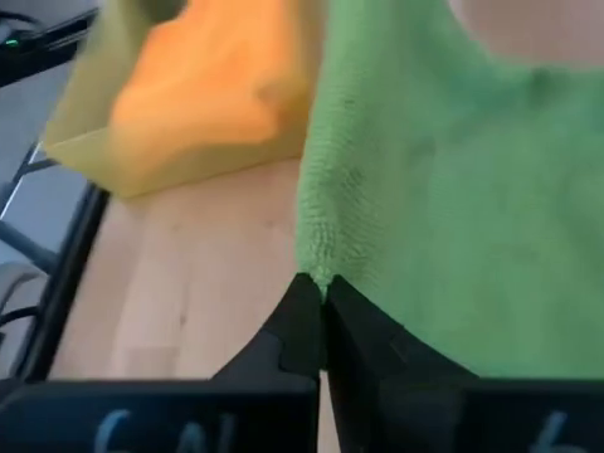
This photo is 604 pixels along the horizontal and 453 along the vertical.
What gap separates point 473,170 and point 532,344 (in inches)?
3.24

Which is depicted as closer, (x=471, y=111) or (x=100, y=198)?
(x=471, y=111)

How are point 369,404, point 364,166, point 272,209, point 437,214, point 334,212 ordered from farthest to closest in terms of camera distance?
1. point 272,209
2. point 437,214
3. point 364,166
4. point 334,212
5. point 369,404

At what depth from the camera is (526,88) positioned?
0.692ft

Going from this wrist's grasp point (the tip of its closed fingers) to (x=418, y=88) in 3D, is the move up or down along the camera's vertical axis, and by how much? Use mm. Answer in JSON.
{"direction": "up", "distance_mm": 83}

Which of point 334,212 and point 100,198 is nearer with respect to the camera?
point 334,212

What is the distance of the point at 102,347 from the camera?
240 mm

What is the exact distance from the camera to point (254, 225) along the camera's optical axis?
0.249 m

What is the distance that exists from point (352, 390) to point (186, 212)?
0.226 meters

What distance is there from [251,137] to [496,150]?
0.141 metres

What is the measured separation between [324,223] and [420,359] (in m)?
0.062

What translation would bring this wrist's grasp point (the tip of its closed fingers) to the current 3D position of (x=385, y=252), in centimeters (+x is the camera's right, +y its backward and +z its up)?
(2.4, -4.3, 0.9)

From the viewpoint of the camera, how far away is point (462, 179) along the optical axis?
0.639 ft

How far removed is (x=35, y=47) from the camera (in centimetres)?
49.8

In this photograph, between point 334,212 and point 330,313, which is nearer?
point 330,313

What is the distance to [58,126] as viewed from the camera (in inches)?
10.95

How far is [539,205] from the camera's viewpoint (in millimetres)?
186

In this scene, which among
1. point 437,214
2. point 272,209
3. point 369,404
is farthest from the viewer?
point 272,209

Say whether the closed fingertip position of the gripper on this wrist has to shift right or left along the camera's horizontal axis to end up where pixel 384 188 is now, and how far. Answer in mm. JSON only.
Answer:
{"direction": "right", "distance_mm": 25}

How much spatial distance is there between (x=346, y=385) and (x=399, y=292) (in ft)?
0.279

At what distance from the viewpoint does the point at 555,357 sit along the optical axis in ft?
0.508

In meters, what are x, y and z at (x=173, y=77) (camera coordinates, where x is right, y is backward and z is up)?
(-0.095, -0.296, 0.110)

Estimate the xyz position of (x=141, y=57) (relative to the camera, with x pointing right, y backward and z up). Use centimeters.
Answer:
(-14.2, -35.5, 15.0)

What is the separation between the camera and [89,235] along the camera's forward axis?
0.994ft

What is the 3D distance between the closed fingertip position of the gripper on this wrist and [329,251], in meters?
0.013

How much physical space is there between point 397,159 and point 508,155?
0.217 ft

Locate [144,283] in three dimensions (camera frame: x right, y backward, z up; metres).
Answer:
(-0.100, -0.256, -0.036)
